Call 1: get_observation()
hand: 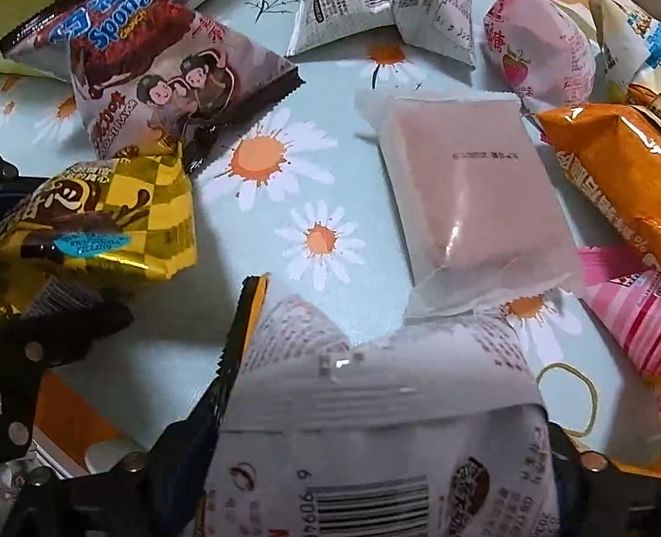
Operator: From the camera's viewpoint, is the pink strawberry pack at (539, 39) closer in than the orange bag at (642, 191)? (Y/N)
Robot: N.
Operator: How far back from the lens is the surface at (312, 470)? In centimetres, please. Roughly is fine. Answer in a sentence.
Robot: The distance between the lens and the surface at (312, 470) is 6 cm.
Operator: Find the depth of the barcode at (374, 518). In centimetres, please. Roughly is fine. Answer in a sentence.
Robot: The photo places the barcode at (374, 518) at a depth of 6 cm.
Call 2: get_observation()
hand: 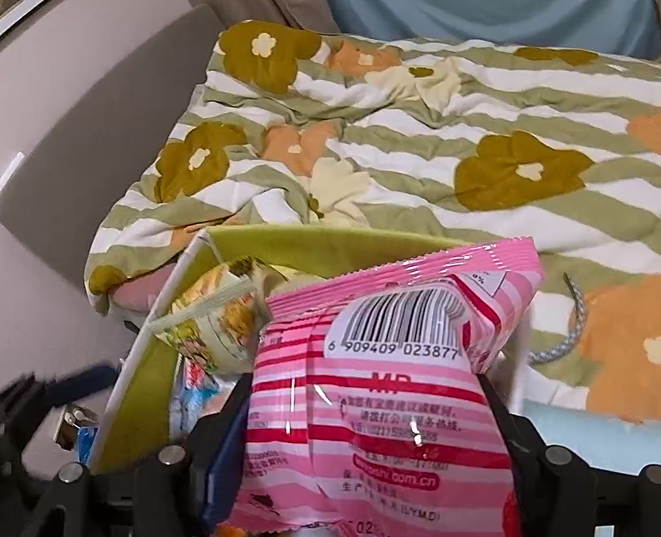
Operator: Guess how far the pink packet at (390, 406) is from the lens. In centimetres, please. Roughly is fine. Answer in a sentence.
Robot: Looking through the camera, the pink packet at (390, 406) is about 8 cm away.
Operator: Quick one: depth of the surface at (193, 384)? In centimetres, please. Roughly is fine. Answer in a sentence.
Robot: From where the picture was taken, the surface at (193, 384) is about 26 cm away.
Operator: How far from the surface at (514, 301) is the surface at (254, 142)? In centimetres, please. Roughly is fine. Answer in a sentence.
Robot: Between the surface at (254, 142) and the surface at (514, 301), the distance is 92 cm.
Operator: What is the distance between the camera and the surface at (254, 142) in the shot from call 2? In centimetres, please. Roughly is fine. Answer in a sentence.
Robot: Looking through the camera, the surface at (254, 142) in the shot from call 2 is about 91 cm away.
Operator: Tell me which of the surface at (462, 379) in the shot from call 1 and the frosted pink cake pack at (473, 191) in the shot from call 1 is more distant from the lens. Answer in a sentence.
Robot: Ranking the surface at (462, 379) in the shot from call 1 and the frosted pink cake pack at (473, 191) in the shot from call 1 by depth, the farther comes out as the frosted pink cake pack at (473, 191) in the shot from call 1.
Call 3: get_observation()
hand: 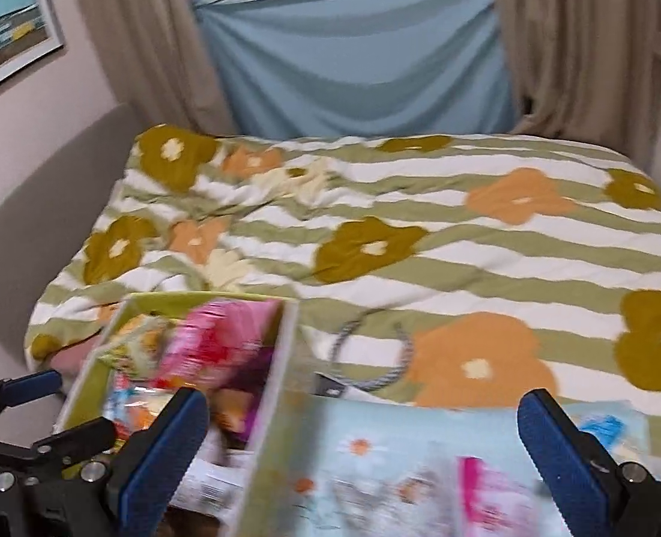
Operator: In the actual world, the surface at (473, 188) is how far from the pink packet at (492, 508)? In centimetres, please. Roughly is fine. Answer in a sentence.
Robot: The pink packet at (492, 508) lies at a distance from the surface at (473, 188) of about 84 cm.
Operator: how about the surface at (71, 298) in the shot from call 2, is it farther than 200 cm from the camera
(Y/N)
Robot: N.
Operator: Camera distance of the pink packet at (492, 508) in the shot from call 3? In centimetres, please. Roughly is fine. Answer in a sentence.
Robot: Seen from the camera, the pink packet at (492, 508) in the shot from call 3 lies at a depth of 23 cm.
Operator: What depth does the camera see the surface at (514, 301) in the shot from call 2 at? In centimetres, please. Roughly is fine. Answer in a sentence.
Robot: The range from the camera to the surface at (514, 301) in the shot from call 2 is 10 cm.
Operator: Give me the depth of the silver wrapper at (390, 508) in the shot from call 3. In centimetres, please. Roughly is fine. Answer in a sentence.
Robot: Relative to the camera, the silver wrapper at (390, 508) in the shot from call 3 sits at a depth of 25 cm.
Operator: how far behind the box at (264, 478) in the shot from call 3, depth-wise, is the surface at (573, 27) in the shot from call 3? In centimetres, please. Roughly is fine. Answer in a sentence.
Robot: The difference in camera distance, the surface at (573, 27) in the shot from call 3 minus the box at (264, 478) in the shot from call 3, is 49 cm.
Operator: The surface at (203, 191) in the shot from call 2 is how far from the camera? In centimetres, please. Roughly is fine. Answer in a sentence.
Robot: The camera is separated from the surface at (203, 191) in the shot from call 2 by 77 cm.
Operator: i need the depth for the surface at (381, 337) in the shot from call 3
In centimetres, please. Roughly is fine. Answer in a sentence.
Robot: The surface at (381, 337) in the shot from call 3 appears at a camera distance of 69 cm.
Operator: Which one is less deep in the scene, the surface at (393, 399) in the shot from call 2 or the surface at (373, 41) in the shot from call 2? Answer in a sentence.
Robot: Of the surface at (393, 399) in the shot from call 2 and the surface at (373, 41) in the shot from call 2, the lower depth value goes to the surface at (393, 399) in the shot from call 2.
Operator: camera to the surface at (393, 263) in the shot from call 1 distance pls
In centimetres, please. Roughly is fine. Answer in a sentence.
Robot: Measured from the camera, the surface at (393, 263) in the shot from call 1 is 14 cm away.
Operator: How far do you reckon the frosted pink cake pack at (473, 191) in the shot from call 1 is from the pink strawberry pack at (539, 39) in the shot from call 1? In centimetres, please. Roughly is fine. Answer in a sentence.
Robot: Taking depth into account, the frosted pink cake pack at (473, 191) in the shot from call 1 and the pink strawberry pack at (539, 39) in the shot from call 1 are 10 cm apart.
